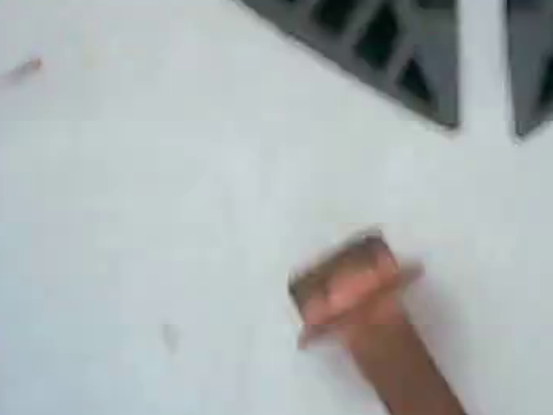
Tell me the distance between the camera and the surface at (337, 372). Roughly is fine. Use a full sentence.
The estimated depth of the surface at (337, 372) from the camera is 9 in.
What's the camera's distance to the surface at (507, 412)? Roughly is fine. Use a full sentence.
Measured from the camera, the surface at (507, 412) is 9 in away.
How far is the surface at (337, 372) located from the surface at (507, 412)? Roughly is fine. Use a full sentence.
The distance from the surface at (337, 372) to the surface at (507, 412) is 2 in.
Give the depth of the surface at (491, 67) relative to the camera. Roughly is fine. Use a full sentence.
The surface at (491, 67) is at a depth of 9 in.
